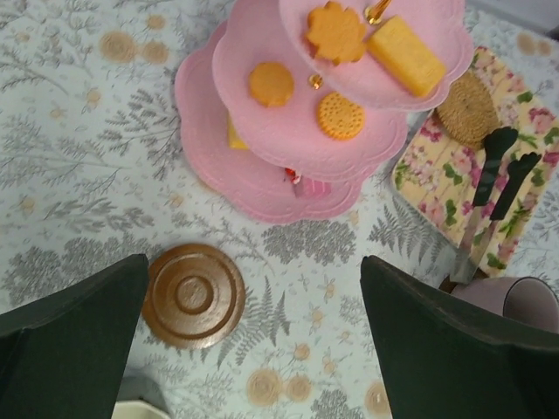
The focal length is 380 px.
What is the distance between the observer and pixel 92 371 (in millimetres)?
96

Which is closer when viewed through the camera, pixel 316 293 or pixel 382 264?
pixel 382 264

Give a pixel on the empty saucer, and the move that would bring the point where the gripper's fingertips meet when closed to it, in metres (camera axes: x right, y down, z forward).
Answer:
(193,295), offset (-0.081, 0.070, 0.241)

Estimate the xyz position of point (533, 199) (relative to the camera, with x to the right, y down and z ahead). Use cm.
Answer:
(37.6, -1.5, 57.2)

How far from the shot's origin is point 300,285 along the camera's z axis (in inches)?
17.26

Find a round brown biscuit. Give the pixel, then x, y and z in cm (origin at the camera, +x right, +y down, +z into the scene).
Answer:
[466,109], at (26.5, -14.2, 54.5)

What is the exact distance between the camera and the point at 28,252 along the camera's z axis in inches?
13.78

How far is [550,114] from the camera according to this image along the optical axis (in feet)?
2.007

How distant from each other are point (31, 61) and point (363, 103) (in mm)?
353

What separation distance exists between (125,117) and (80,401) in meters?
0.366

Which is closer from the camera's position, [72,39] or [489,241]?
[72,39]

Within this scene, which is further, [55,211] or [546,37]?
[546,37]

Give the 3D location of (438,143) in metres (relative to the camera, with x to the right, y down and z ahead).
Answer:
(0.221, -0.092, 0.537)

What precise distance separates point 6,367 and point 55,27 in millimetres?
445

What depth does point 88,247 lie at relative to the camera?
0.369 meters

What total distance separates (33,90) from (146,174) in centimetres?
14.3

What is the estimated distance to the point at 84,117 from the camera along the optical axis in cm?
38.8

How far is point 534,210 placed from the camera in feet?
1.905

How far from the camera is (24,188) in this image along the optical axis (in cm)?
35.8
